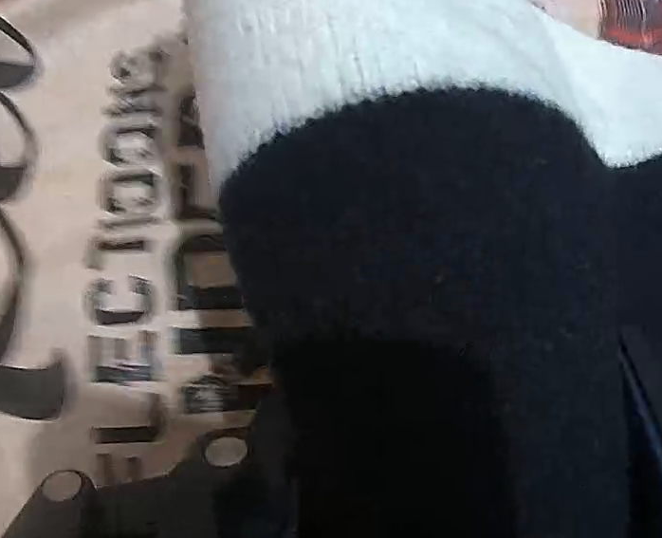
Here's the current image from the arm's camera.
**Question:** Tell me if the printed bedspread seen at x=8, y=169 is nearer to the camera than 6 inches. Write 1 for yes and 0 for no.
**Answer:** 0

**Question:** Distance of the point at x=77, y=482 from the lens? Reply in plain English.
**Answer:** The point at x=77, y=482 lies at roughly 8.1 centimeters from the camera.

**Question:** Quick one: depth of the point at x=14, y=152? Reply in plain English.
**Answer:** Measured from the camera, the point at x=14, y=152 is 20.9 centimeters away.

